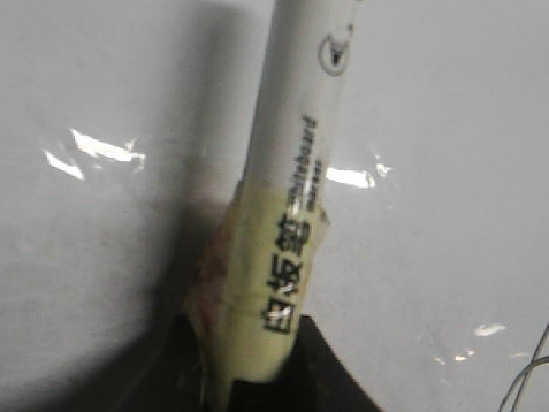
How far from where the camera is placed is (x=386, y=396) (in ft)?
0.564

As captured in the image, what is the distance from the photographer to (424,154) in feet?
0.527

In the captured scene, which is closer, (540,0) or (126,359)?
(126,359)

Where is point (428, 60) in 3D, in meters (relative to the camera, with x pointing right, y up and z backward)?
(0.041, 0.039, -0.155)

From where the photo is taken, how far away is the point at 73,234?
0.378ft

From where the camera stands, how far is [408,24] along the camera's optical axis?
14.9 centimetres

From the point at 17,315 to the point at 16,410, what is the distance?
20 mm

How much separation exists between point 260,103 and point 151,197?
0.145 feet

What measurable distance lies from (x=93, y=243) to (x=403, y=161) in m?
0.085

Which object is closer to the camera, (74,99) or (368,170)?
(74,99)

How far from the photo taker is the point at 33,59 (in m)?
0.105

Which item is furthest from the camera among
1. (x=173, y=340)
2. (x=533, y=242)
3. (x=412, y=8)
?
(x=533, y=242)

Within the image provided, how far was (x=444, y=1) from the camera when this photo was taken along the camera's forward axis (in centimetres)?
15.4

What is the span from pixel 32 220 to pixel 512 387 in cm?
16.8

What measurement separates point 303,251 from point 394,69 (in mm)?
79

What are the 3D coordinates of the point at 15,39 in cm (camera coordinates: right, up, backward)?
(-4.8, 3.1, -10.3)

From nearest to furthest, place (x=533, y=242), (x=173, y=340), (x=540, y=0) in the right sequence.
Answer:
(x=173, y=340) → (x=540, y=0) → (x=533, y=242)

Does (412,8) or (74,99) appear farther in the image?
(412,8)

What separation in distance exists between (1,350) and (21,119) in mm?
46

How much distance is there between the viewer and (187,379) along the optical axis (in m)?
0.086

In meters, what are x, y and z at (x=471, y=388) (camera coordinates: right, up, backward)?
(0.064, -0.059, -0.190)

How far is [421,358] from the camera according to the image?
6.96 inches

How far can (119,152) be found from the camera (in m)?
0.117
